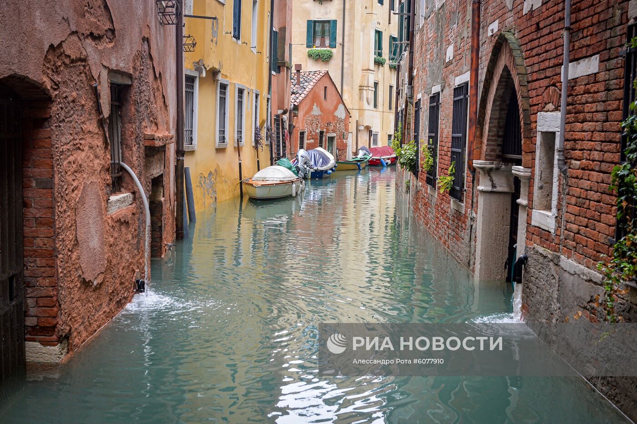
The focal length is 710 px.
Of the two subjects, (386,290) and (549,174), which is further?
(386,290)

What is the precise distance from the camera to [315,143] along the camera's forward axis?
32.6 m

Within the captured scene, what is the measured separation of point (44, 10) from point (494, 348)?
452 cm

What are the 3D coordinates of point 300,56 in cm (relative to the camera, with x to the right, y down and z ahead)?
(-98, -829, 3797)

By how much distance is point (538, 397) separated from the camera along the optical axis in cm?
517

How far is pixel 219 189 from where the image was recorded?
1748 cm

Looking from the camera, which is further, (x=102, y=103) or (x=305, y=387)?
(x=102, y=103)

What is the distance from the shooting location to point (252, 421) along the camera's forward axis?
458cm

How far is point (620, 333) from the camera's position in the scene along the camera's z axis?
4.64 metres

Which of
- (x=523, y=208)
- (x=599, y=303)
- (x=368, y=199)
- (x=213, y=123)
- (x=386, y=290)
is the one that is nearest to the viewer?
(x=599, y=303)

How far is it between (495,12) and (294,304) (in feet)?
13.7

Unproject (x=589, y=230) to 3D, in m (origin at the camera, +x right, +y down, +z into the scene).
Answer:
(2.00, 0.14, 5.23)

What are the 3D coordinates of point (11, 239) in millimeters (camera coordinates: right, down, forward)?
(-2177, 195, 5047)

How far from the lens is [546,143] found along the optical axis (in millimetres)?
6469

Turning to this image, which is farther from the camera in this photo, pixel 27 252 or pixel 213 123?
pixel 213 123

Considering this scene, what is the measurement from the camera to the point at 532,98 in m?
6.81

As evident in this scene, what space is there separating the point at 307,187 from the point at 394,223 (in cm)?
947

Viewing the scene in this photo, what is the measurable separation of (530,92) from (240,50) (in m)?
13.1

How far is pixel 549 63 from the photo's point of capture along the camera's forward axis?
631 centimetres

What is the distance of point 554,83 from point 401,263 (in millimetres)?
4676

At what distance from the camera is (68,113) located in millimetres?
5543

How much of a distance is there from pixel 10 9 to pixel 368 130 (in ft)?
122

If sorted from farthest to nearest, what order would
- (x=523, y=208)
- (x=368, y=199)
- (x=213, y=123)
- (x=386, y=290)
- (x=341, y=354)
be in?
(x=368, y=199) > (x=213, y=123) > (x=386, y=290) > (x=523, y=208) > (x=341, y=354)
